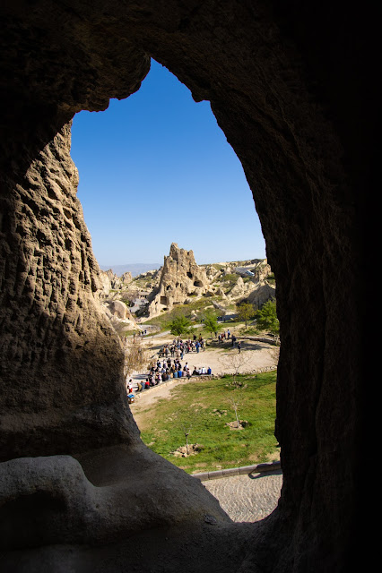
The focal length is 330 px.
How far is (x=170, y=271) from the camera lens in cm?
5262

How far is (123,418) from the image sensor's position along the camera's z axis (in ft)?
17.2

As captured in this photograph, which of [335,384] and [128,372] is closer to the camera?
[335,384]

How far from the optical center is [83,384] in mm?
5012

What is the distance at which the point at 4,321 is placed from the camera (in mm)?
4270

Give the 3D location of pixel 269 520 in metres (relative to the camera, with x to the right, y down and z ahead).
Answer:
(0.81, 2.41, 3.36)

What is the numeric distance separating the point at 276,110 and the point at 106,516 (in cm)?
426

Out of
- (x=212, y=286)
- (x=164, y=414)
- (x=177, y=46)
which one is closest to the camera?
(x=177, y=46)

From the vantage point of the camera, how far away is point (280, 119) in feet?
8.08

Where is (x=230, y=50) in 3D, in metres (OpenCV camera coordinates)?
(0.27, -1.59, 2.20)

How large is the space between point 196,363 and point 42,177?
2345 cm

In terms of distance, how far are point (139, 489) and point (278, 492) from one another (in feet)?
22.4

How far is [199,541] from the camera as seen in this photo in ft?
12.3

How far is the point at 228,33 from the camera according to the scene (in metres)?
2.07

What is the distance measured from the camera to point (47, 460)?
3350 mm

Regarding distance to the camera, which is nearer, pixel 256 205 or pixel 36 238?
pixel 256 205

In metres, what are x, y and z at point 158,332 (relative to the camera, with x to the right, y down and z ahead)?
(-4.08, 5.76, 40.81)

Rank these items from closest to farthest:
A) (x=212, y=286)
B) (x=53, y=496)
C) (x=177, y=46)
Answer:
(x=177, y=46) < (x=53, y=496) < (x=212, y=286)

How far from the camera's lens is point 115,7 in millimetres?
2312

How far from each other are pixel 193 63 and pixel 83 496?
4.36 m

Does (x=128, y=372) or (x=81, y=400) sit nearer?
(x=81, y=400)

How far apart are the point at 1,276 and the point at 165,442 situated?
11.6 metres

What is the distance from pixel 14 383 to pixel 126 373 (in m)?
15.5
